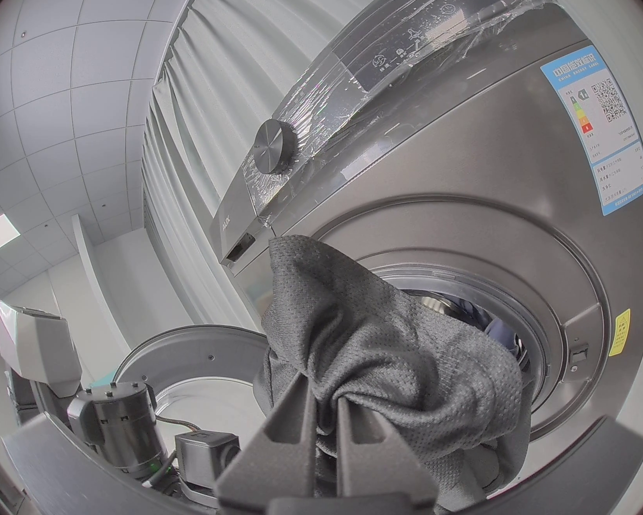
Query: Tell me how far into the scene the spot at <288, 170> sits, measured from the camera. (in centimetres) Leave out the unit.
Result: 19.9
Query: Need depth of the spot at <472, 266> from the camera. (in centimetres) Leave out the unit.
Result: 14.8
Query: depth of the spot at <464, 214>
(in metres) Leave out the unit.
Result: 0.134
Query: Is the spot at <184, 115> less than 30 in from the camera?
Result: no
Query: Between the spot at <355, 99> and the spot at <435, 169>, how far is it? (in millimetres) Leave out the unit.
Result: 82
